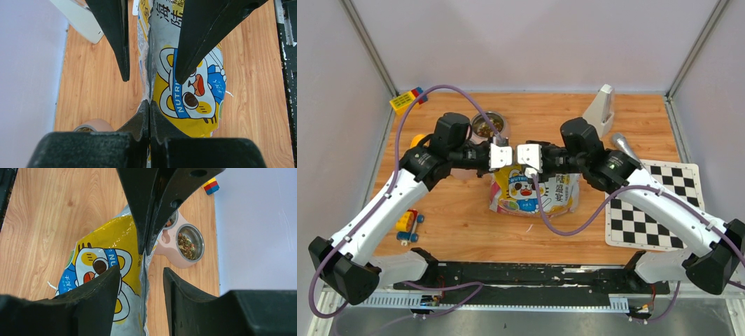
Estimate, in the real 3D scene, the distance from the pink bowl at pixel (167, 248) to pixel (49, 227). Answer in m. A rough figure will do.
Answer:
about 0.32 m
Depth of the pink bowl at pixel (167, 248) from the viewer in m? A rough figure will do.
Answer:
about 0.46 m
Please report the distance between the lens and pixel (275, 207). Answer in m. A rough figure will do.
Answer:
about 0.52 m
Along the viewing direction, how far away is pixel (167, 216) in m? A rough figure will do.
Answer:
about 0.11 m
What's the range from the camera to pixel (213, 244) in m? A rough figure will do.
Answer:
about 0.66 m
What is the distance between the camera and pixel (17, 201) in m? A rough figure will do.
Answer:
about 0.33 m
